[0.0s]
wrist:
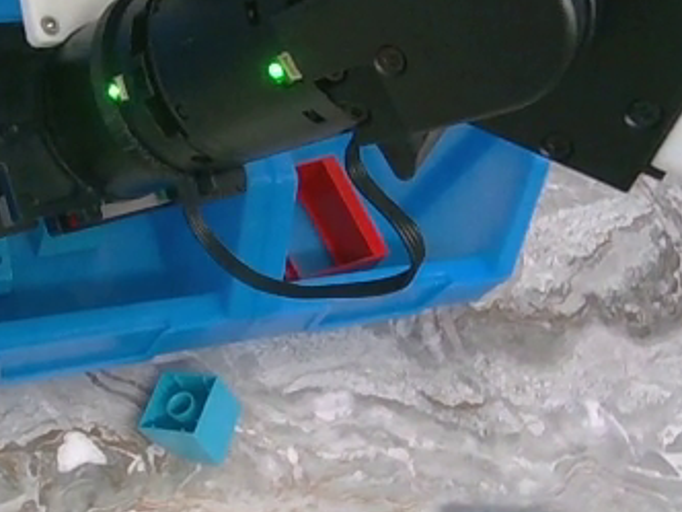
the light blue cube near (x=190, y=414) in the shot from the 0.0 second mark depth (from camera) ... 35.9 cm
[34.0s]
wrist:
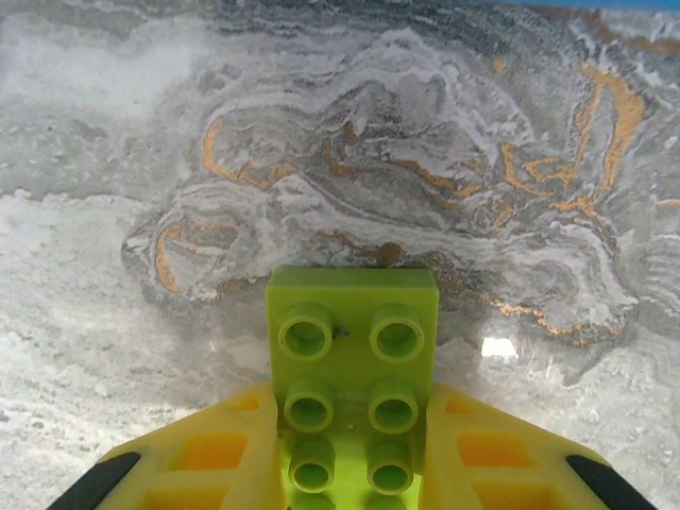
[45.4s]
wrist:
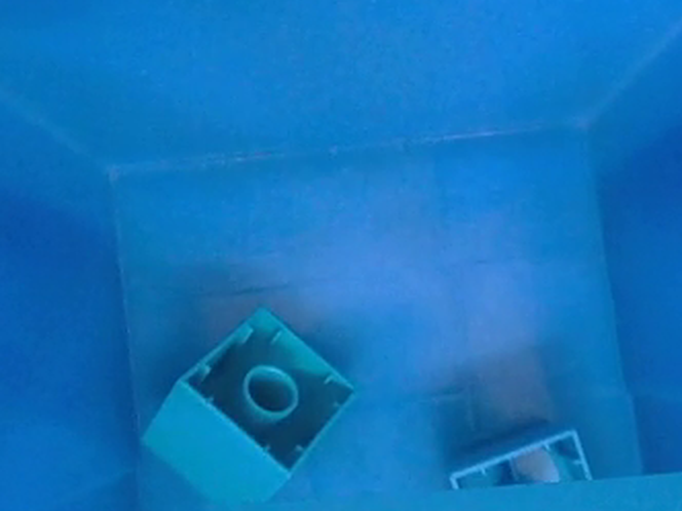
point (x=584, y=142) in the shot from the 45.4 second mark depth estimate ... 20.9 cm
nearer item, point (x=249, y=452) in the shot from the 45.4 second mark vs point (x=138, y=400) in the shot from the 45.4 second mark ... point (x=249, y=452) in the shot from the 45.4 second mark
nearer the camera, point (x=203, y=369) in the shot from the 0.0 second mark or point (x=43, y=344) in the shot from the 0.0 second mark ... point (x=43, y=344) in the shot from the 0.0 second mark
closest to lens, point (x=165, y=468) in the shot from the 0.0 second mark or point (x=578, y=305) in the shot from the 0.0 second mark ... point (x=165, y=468) in the shot from the 0.0 second mark
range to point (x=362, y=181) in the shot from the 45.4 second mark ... 20.9 cm
